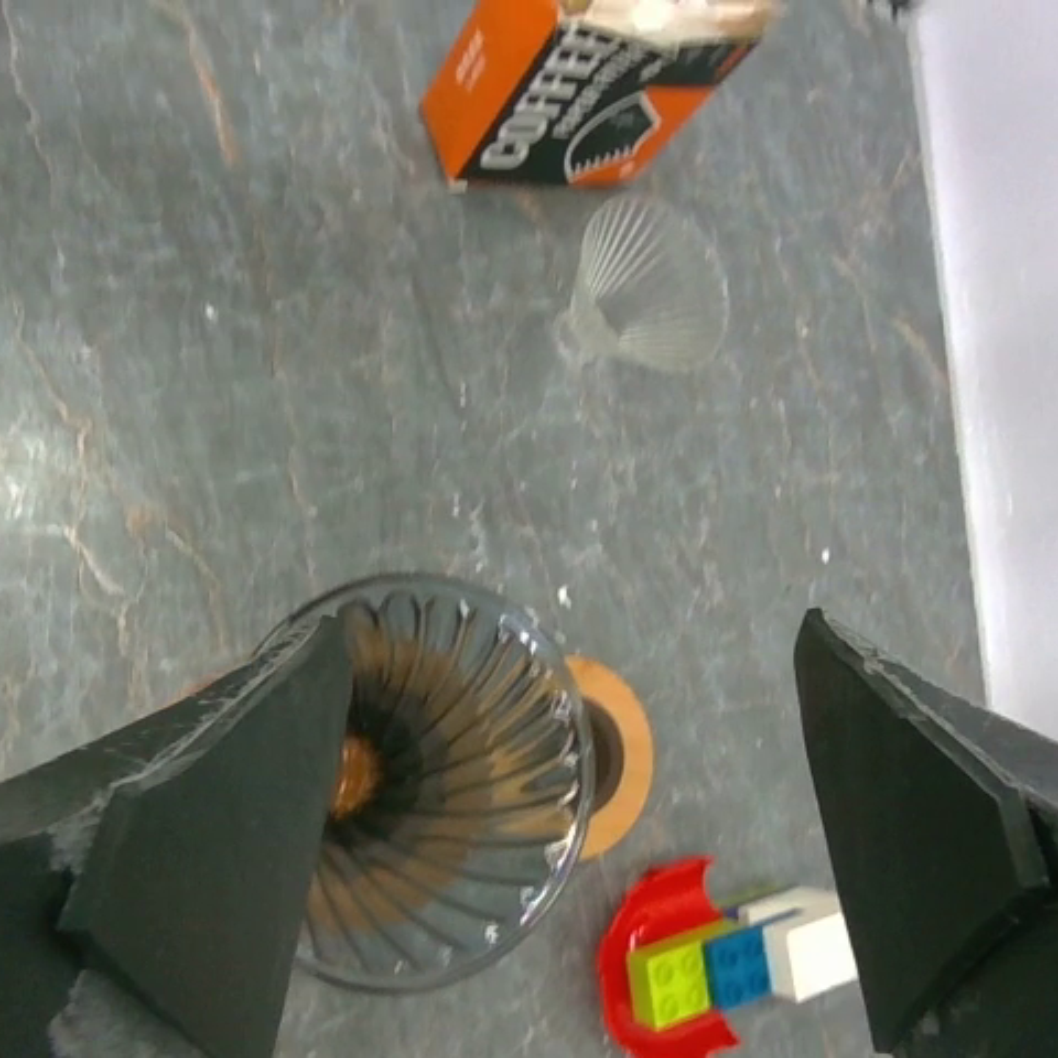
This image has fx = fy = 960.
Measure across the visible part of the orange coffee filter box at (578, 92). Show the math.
Actual span: about 15.1 cm
Opposite edges: (426, 92), (708, 92)
Apparent span = 708 - 426 = 282 px
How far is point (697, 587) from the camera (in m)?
0.568
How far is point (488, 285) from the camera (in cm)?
53.4
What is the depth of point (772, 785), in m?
0.568
